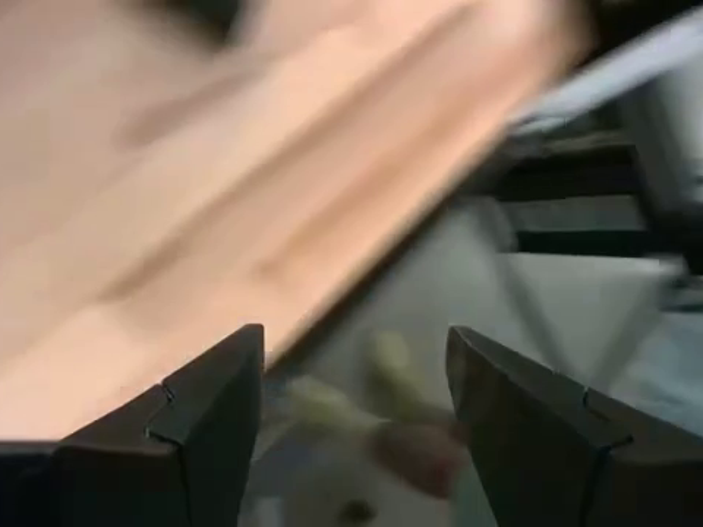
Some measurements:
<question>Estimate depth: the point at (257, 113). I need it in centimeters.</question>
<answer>about 27.8 cm</answer>
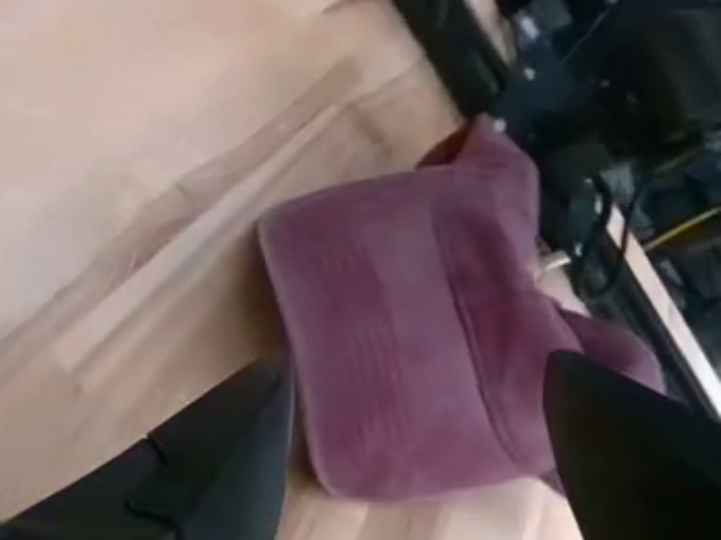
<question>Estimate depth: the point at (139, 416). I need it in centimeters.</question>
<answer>about 21.8 cm</answer>
